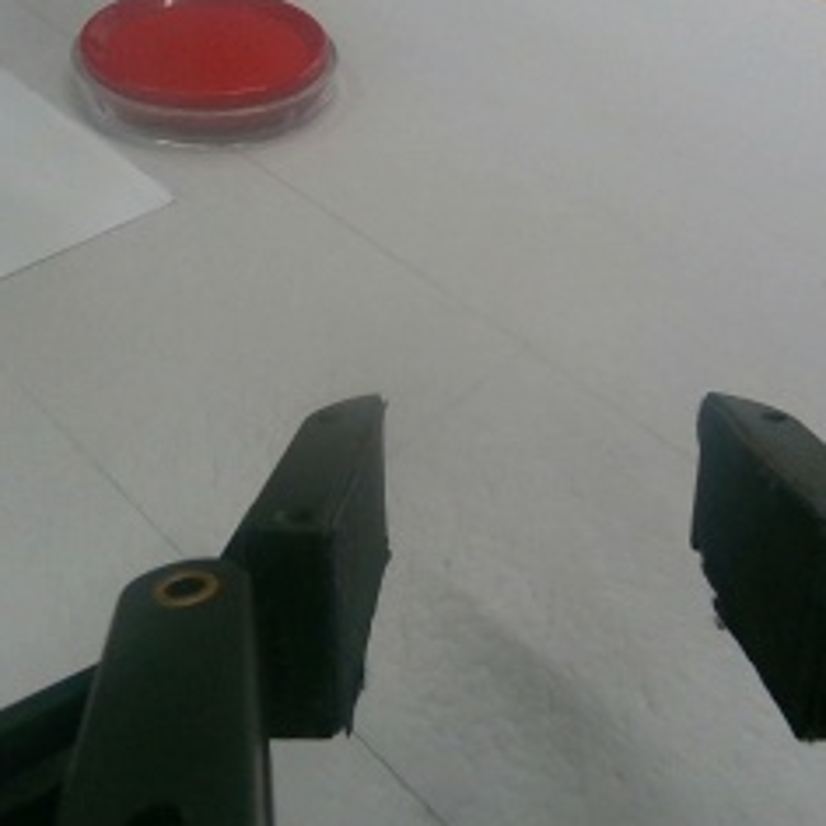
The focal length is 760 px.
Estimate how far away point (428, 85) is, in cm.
26.4
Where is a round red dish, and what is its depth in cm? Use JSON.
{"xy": [204, 64], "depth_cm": 23.0}
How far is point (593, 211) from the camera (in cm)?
22.8
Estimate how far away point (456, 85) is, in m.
0.266
